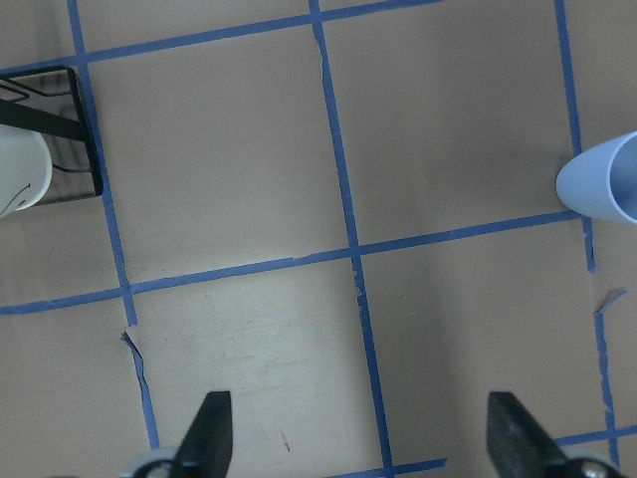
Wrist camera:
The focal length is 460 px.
- Sideways move to line up with the cup located at (598, 179), please. Answer in inches. Number only. Positive means right.
= 8.6
- Is the gripper going to be short of the cup located at (598, 179) even after moving 4 inches in the direction it points? Return a boolean.
= true
